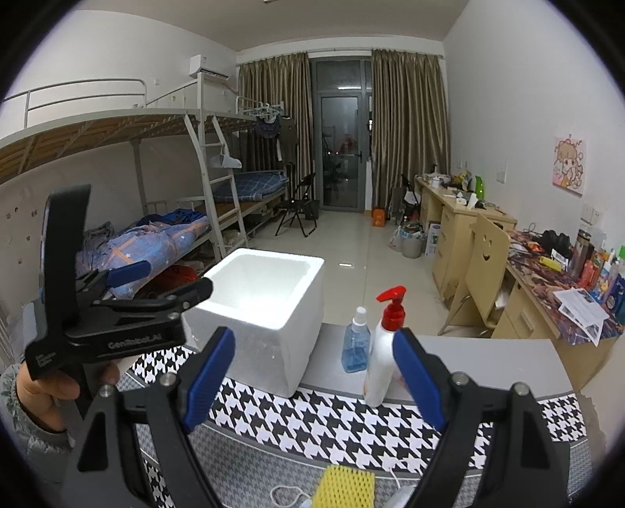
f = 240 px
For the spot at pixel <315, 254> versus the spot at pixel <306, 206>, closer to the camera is the spot at pixel <315, 254>.
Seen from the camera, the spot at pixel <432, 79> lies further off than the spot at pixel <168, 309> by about 2.2 m.
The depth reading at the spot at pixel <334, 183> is 3.7 m.
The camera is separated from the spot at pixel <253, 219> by 3.1 m.
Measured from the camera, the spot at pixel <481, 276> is 0.9 m away.
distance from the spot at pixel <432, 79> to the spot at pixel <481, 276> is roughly 3.2 m
